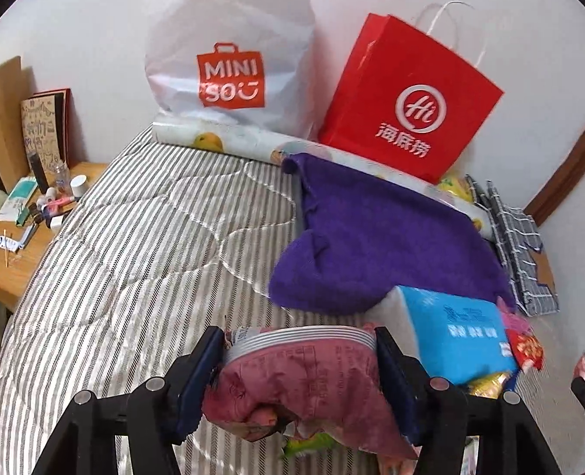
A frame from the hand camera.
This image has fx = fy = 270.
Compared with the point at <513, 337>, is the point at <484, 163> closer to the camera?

No

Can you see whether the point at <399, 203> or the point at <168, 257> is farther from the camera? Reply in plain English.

the point at <399, 203>

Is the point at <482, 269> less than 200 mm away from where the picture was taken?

No

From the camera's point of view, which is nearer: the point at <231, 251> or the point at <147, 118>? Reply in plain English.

The nearer one is the point at <231, 251>.

